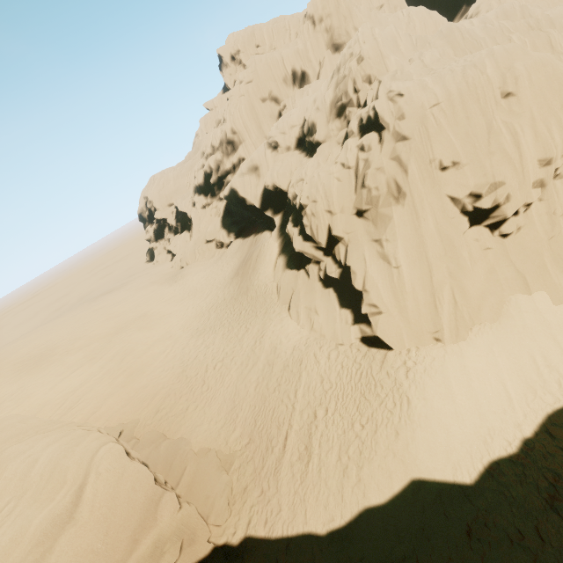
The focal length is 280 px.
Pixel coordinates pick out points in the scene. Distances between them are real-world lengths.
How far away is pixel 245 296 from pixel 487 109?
700 inches

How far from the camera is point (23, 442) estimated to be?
10.3 meters

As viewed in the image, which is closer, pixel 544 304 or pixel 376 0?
pixel 544 304

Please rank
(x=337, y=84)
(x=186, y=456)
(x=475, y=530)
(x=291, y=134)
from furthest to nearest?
(x=291, y=134), (x=337, y=84), (x=186, y=456), (x=475, y=530)

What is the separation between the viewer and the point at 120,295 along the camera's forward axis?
37781 millimetres

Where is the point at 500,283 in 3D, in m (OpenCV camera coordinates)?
(9.43, 0.09, 12.14)

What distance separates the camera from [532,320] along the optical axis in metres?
11.0

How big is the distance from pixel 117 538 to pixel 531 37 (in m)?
39.1

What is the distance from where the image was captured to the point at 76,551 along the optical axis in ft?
25.6

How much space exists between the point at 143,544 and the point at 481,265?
16.4 m

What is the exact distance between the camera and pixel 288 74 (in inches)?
1394

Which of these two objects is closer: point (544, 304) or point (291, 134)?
point (544, 304)

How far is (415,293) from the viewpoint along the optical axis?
12.1m

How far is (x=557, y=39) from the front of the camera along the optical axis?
21812 mm

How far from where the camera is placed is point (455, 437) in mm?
9078

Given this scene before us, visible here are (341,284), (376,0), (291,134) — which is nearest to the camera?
(341,284)

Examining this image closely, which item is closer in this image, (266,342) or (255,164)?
(266,342)

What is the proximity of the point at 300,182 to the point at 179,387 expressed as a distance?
1604cm

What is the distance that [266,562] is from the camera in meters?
8.84

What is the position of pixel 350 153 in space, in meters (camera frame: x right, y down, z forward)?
(4.22, -7.83, 17.22)

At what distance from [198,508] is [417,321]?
447 inches

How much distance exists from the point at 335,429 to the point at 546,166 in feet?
45.8

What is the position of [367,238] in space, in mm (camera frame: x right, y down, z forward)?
(4387, -2182, 14398)
